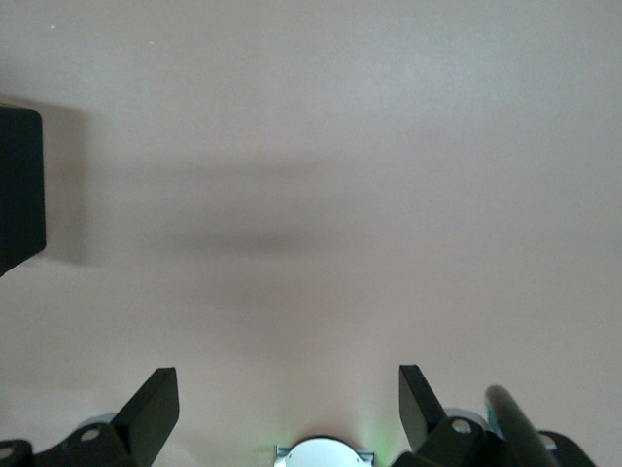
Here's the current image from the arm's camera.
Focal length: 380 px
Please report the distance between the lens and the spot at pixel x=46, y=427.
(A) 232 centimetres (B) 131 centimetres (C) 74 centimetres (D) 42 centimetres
C
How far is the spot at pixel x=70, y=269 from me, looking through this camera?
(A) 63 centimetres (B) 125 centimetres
A
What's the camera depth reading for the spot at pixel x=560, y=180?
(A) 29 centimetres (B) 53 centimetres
B
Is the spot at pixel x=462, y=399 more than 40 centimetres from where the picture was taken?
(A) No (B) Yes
B
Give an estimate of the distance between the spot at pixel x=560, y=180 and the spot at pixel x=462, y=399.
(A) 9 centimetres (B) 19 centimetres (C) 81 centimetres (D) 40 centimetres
D
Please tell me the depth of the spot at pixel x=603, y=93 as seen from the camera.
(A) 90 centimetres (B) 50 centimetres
B
